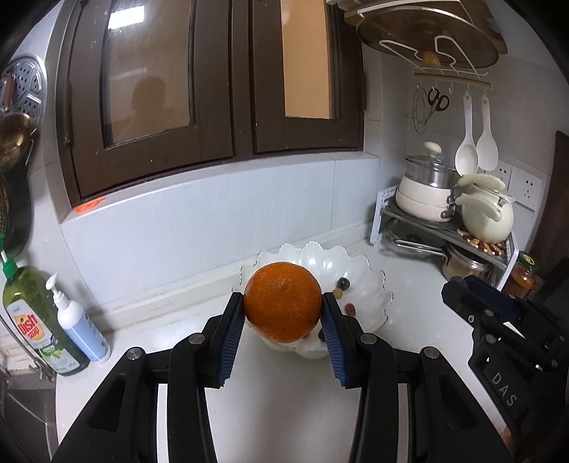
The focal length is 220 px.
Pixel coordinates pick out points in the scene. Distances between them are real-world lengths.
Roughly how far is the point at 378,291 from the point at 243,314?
33.5cm

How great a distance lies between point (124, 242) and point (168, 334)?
0.627ft

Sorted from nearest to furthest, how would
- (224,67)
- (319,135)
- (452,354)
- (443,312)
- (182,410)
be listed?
(182,410), (452,354), (224,67), (443,312), (319,135)

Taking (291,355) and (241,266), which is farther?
(241,266)

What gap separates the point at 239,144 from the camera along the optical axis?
416mm

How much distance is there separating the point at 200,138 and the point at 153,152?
0.311ft

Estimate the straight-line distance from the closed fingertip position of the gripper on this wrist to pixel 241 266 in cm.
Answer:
29.5

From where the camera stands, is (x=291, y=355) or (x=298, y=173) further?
(x=298, y=173)

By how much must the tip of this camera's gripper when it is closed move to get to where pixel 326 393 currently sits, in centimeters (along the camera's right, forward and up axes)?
(6.6, 13.1, -18.7)

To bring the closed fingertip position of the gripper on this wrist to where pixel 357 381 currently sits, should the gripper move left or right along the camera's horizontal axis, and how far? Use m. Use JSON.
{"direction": "right", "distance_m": 0.027}

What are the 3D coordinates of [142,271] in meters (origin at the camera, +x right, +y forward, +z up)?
(-0.264, 0.352, -0.056)

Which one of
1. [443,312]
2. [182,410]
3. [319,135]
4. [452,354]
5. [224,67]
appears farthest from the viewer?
[319,135]

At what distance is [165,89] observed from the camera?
0.299m

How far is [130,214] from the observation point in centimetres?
30.2

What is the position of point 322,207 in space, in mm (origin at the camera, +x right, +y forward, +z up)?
(99, 519, 85)

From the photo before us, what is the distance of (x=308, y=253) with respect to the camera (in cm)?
49.0

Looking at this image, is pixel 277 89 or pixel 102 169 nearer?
pixel 102 169

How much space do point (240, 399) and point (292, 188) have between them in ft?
1.322

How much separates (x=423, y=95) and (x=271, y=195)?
1.653ft

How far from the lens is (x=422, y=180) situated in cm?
42.9

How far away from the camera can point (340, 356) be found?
72 millimetres

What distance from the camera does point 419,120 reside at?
453 mm

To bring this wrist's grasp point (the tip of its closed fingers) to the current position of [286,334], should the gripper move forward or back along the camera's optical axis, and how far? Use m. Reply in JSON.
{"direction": "back", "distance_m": 0.027}

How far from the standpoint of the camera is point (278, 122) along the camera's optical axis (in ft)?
1.418

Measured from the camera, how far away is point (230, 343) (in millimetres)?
85

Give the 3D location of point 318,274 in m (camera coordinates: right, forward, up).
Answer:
(0.080, 0.475, -0.071)

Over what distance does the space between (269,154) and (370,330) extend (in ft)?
1.322
